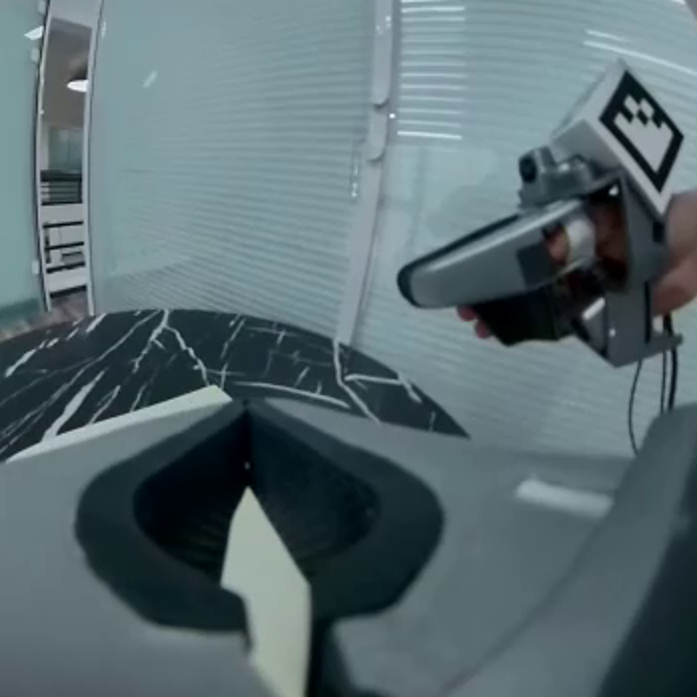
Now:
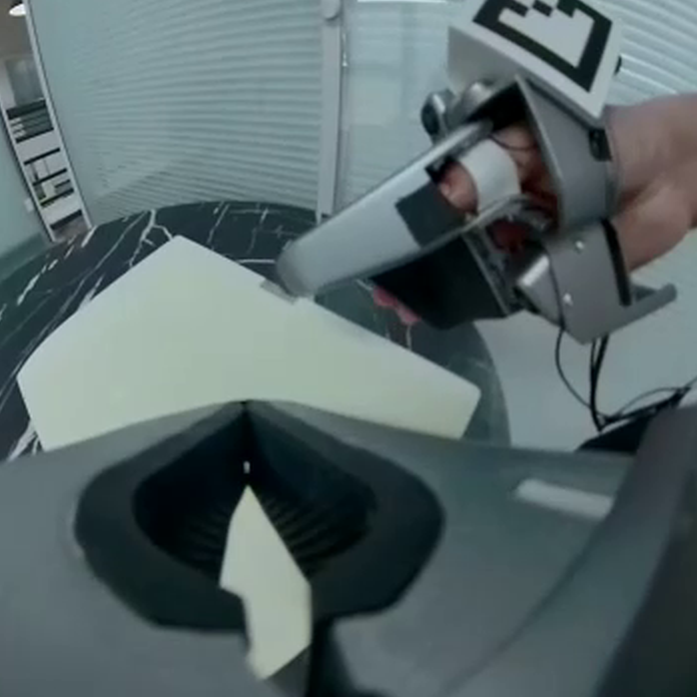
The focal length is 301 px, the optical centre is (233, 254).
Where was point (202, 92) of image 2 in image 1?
[236, 204]
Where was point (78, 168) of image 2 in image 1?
[95, 245]
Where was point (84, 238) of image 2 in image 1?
[91, 323]
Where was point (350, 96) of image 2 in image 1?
[380, 231]
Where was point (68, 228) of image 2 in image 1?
[67, 301]
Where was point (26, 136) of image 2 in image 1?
[51, 202]
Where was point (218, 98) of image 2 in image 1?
[251, 213]
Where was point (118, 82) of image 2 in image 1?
[157, 177]
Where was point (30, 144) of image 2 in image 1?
[54, 210]
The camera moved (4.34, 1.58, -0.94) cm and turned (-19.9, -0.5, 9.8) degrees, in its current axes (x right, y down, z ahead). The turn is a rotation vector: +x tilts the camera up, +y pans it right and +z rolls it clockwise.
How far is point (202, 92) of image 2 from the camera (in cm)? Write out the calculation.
In image 1: (236, 204)
Lens distortion: too large to triangulate
Depth: about 63.7 cm
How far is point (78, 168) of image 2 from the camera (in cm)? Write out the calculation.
In image 1: (95, 245)
Lens distortion: too large to triangulate
Depth: about 112.8 cm
